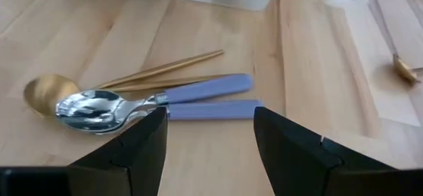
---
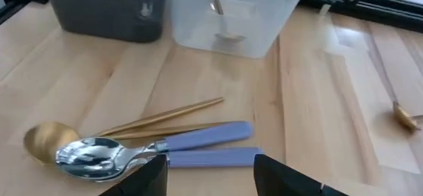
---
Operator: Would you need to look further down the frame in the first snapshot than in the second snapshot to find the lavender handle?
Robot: no
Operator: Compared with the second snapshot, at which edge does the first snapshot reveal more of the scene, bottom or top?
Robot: bottom
